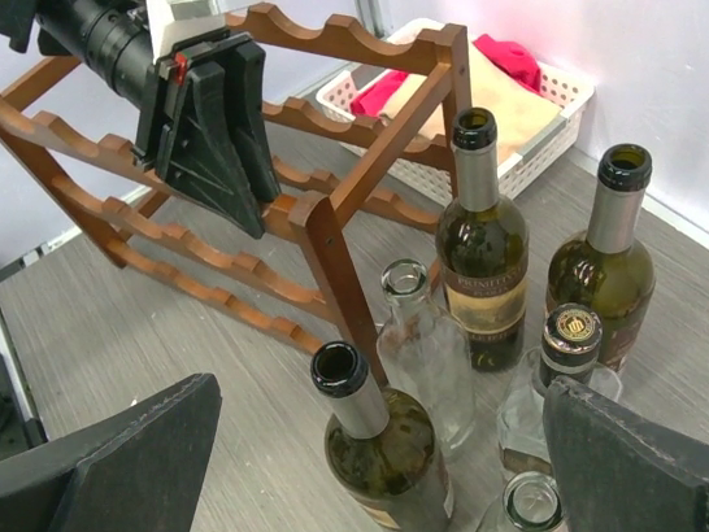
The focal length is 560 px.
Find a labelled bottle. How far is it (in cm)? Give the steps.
Pixel: (603, 266)
Edge pixels: (571, 239), (654, 267)
Span in pixels = sqrt((654 - 571)**2 + (267 - 239)**2) = 88 px
Actual span ~ 5.8 cm
Depth = focal length * actual span / span in pixels = 560 * 5.8 / 88 = 36.9 cm
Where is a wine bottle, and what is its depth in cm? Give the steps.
Pixel: (481, 227)
Edge pixels: (435, 239), (526, 239)
Span in pixels = 526 - 435 = 91 px
Actual span ~ 7.0 cm
Depth = focal length * actual span / span in pixels = 560 * 7.0 / 91 = 43.1 cm
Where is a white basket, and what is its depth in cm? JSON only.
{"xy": [568, 90], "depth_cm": 68.3}
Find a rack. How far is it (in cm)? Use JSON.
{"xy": [308, 217], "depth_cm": 37.0}
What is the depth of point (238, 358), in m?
0.645
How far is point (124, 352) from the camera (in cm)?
67.9
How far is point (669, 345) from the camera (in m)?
0.561
